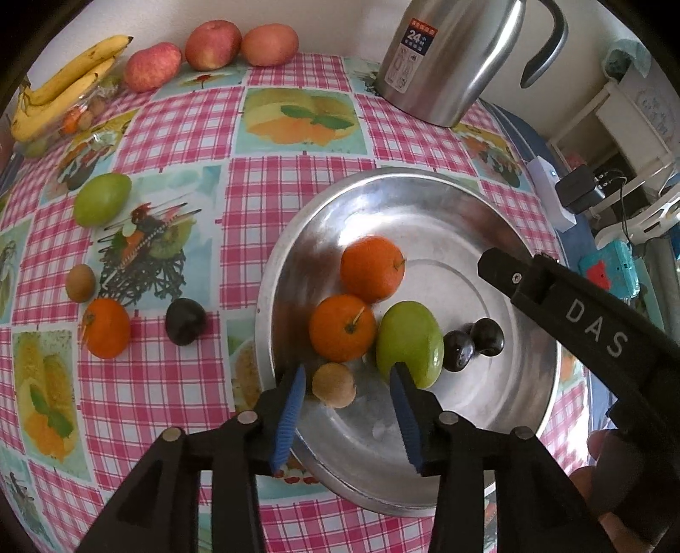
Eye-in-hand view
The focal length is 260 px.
- the point at (216, 229) camera range (inches): 6.2
- nearer item, the point at (250, 277) vs the point at (499, 199): point at (250, 277)
- depth to the point at (306, 232) (inches): 5.5
- the point at (161, 160) distance from viewpoint (inches): 6.3
- distance the point at (290, 348) to the point at (216, 229) (inches): 3.8
- the point at (396, 282) distance from lens (inches): 5.9
- the point at (499, 199) → the point at (396, 282) length (inches): 7.9
